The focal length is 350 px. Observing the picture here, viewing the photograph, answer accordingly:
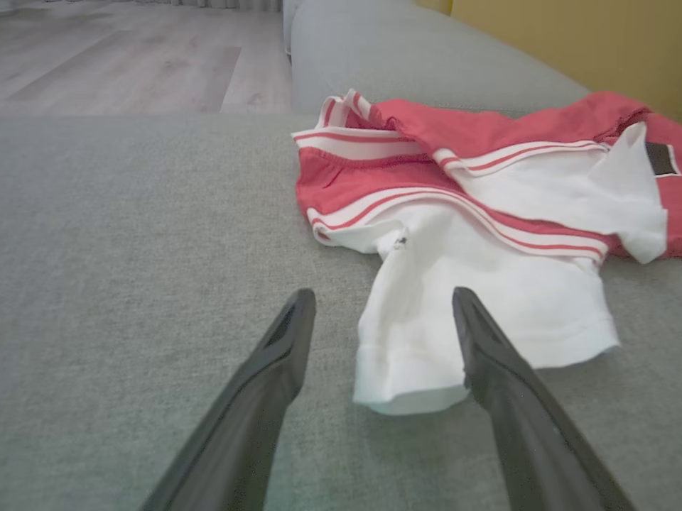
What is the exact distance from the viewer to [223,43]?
202.9 cm

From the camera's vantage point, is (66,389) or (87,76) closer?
(66,389)

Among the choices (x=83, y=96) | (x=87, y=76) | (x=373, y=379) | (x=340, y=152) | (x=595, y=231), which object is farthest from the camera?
(x=87, y=76)

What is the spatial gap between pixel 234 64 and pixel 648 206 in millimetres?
1919

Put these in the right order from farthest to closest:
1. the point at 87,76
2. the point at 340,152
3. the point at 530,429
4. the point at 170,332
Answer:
1. the point at 87,76
2. the point at 340,152
3. the point at 170,332
4. the point at 530,429

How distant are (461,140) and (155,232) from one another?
197 millimetres

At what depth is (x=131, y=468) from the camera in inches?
3.94

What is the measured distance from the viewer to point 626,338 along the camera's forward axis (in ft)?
0.444

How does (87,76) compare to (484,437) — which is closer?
(484,437)

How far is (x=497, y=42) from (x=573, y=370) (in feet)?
3.208

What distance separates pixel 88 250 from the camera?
0.542ft

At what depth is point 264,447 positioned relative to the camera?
0.226 ft

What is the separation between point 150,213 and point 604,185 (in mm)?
258

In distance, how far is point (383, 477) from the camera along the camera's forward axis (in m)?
0.099

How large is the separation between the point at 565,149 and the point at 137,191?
0.272 metres

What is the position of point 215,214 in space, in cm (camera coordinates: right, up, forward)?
(-6.4, 2.1, 18.8)

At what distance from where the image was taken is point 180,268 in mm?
158

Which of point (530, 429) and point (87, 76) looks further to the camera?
point (87, 76)

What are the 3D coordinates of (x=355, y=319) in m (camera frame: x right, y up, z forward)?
(0.006, -0.026, 0.140)

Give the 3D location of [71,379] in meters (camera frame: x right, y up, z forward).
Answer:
(-0.088, -0.041, 0.120)

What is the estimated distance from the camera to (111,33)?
206.8cm

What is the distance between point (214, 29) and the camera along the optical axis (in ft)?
7.572

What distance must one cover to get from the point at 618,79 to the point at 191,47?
2.021 metres
